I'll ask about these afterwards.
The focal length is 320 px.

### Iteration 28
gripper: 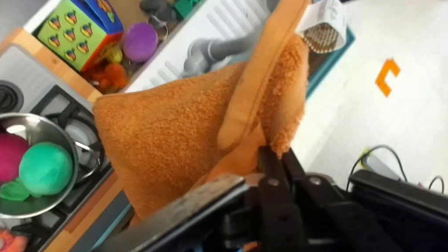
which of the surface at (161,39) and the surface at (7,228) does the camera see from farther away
surface at (161,39)

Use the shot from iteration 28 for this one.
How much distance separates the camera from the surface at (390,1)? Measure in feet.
4.4


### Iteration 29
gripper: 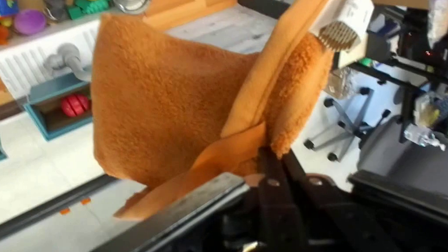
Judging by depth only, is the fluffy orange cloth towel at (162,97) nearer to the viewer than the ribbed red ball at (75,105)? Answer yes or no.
Yes

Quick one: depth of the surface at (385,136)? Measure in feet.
6.4


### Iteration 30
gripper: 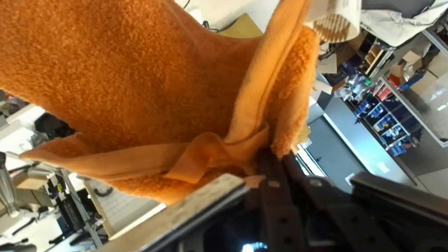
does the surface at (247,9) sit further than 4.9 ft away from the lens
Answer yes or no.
Yes

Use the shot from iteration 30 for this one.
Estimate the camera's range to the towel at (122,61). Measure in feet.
0.6

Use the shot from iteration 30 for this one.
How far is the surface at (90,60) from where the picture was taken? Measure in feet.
0.6

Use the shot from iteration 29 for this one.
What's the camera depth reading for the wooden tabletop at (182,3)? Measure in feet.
2.9

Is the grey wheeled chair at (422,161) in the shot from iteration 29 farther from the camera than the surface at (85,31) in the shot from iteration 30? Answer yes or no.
Yes

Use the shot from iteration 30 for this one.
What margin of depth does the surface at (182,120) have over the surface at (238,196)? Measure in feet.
0.3

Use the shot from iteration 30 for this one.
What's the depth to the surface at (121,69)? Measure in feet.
0.6

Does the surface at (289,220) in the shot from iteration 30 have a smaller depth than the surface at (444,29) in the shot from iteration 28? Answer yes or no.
Yes

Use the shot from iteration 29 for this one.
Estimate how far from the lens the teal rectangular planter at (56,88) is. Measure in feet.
2.3

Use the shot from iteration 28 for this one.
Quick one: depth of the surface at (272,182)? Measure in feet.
0.4

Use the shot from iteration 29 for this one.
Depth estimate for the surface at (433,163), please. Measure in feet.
6.8

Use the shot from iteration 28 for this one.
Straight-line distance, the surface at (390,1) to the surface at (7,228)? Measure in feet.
4.9

